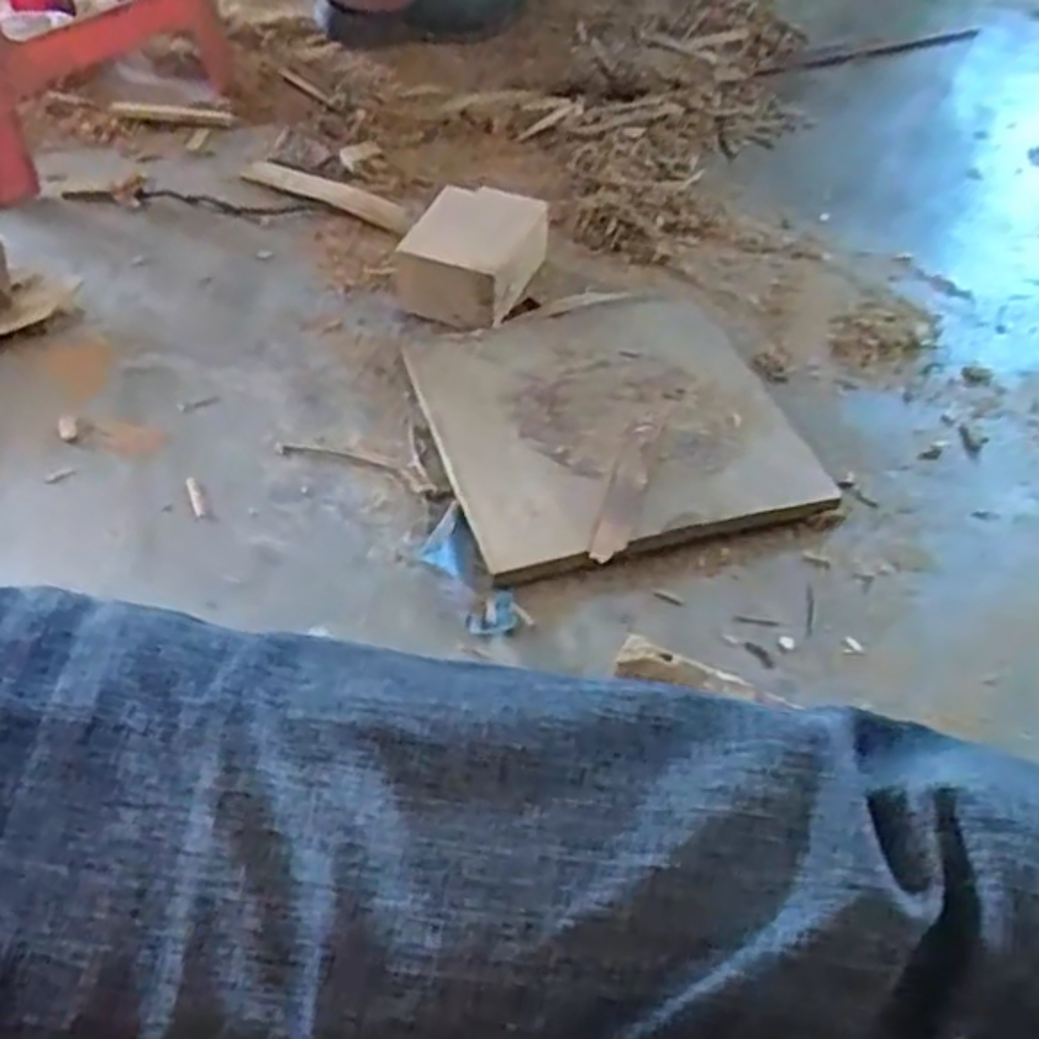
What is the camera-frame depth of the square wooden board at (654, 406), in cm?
77.6
